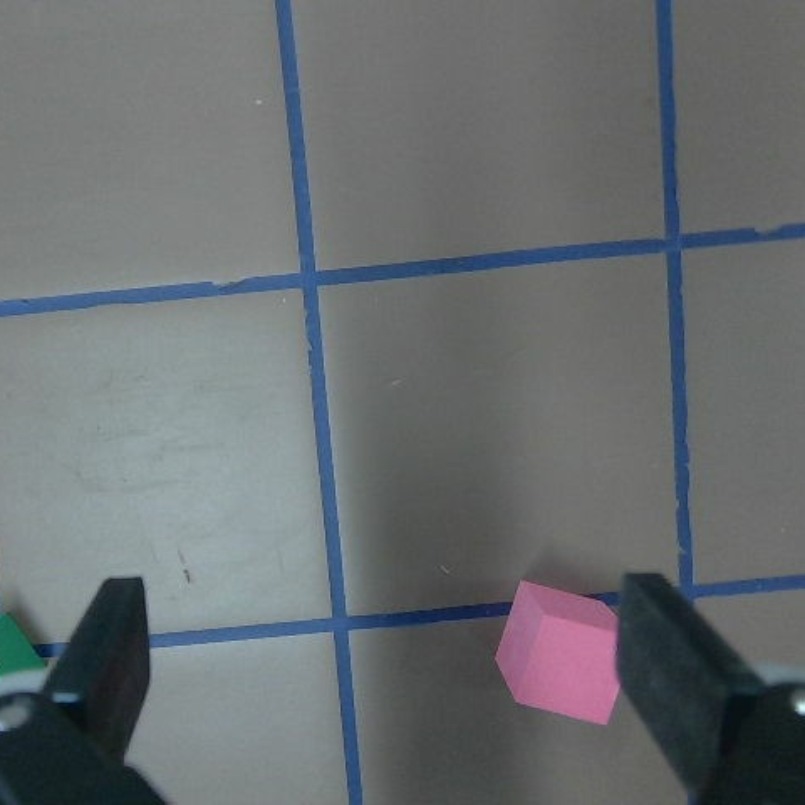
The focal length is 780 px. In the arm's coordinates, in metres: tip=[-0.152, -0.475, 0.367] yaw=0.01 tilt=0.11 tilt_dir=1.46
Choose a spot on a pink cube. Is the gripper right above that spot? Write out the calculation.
Pink cube: at (559, 641)
Where the gripper would land: (348, 408)
Gap right in the picture ≈ 0.123 m
Gap up in the picture ≈ -0.136 m
Picture right, in the arm's axes = (cos(yaw), sin(yaw)) = (cos(0.01), sin(0.01)) = (1.000, 0.010)
Picture up, in the arm's axes = (-sin(yaw), cos(yaw)) = (-0.010, 1.000)
Move = gap right × picture right + gap up × picture up = 0.123 × (1.000, 0.010) + (-0.136) × (-0.010, 1.000) = (0.124, -0.135) m
Target = tip + move = (-0.152, -0.475) + (0.124, -0.135) = (-0.028, -0.610) m
Length of the move = √(0.124² + (-0.135)²) = 0.183 m
Lined up (within 0.02 m)? 0.183 ≥ 0.02, so no
